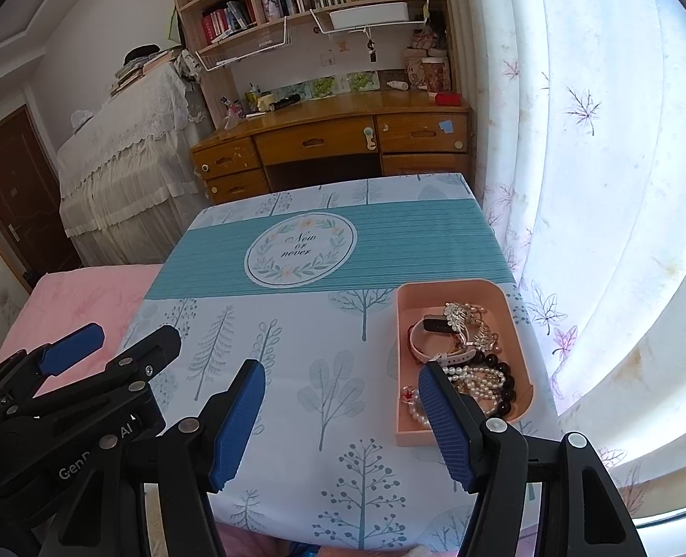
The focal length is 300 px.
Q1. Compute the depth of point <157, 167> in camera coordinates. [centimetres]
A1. Looks like 113.9 centimetres.

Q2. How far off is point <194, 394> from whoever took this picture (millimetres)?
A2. Roughly 333 millimetres.

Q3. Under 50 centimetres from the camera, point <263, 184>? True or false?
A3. false

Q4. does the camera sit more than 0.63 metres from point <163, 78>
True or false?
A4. true

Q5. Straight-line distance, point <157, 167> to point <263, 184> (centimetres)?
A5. Around 54.7 centimetres.

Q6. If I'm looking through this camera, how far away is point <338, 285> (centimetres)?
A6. Around 42.9 centimetres.

